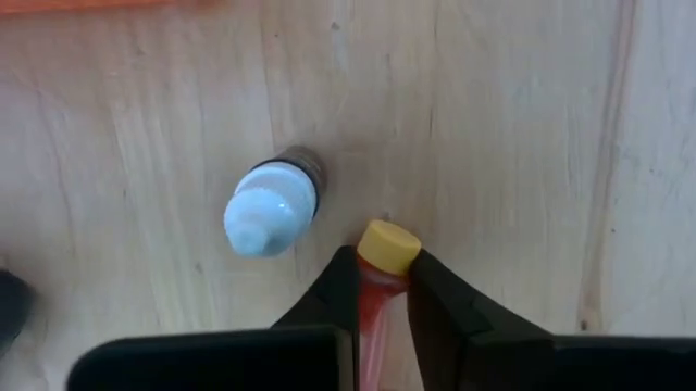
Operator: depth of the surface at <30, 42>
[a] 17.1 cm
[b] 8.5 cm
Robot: b
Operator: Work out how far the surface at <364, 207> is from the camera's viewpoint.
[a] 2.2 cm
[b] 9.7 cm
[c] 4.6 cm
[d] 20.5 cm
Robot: b
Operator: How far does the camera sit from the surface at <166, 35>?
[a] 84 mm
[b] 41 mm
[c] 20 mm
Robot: a
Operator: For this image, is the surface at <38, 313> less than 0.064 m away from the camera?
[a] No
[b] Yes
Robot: a
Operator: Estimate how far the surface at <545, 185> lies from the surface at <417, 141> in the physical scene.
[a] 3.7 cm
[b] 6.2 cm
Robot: a
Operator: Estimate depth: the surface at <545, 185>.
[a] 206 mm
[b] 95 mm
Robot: b
